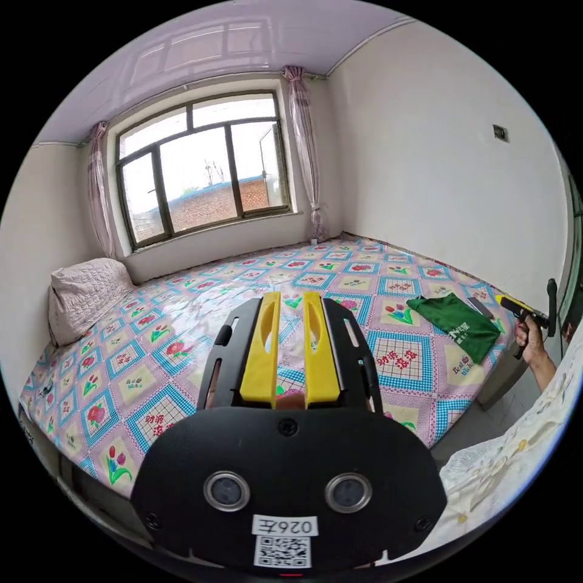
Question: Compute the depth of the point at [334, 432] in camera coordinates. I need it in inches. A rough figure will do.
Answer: 2 inches

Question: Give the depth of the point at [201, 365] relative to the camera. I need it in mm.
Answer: 594 millimeters

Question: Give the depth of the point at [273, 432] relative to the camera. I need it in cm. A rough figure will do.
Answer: 4 centimeters

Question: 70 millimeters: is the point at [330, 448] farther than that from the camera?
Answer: no

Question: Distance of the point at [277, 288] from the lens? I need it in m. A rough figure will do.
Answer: 1.14 meters

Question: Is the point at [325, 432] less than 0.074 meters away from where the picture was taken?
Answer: yes

